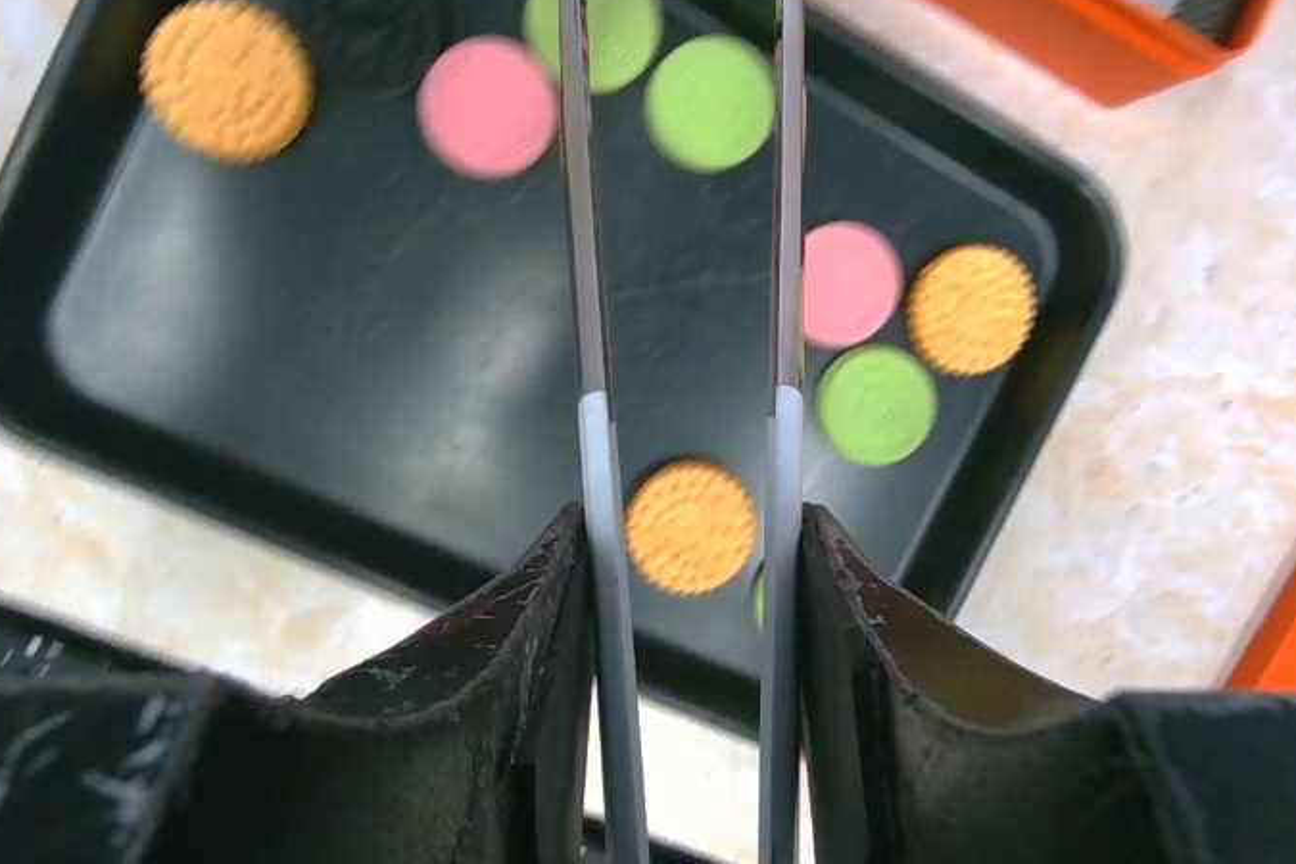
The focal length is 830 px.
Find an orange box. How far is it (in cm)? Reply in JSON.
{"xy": [1118, 48], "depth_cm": 28.1}
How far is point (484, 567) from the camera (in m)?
0.302
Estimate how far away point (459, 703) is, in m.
0.064
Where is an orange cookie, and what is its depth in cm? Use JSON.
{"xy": [225, 77], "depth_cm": 26.1}
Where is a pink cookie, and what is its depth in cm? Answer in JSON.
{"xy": [484, 104], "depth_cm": 27.9}
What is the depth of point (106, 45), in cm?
24.9
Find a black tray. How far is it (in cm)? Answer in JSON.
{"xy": [269, 335], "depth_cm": 28.2}
